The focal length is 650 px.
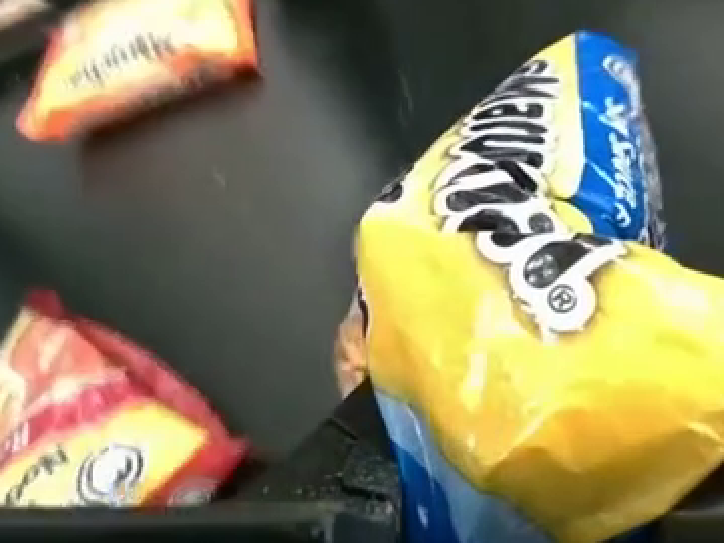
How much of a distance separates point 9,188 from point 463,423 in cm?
42.6

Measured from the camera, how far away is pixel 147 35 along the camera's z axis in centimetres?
40.4

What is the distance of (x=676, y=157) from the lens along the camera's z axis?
0.789 ft

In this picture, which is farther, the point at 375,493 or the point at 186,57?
the point at 186,57

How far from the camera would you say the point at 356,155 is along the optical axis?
31.3cm

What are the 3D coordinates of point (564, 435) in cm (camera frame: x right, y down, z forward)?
(1.9, 1.5, 5.9)

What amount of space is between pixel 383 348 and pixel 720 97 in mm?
239

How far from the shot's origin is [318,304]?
10.46 inches

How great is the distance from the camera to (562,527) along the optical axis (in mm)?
60

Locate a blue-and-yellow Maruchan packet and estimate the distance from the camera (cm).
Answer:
[594,324], 6.3 cm

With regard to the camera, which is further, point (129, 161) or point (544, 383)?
point (129, 161)

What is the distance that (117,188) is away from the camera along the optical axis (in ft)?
1.230

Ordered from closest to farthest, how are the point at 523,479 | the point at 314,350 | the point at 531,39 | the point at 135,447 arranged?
the point at 523,479
the point at 135,447
the point at 314,350
the point at 531,39

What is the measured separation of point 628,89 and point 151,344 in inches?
9.32

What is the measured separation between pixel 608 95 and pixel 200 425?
17.7 centimetres

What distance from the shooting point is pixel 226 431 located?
23.0 centimetres

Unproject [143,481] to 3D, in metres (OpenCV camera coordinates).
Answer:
(-0.066, 0.064, 0.209)

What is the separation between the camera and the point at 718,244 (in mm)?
212
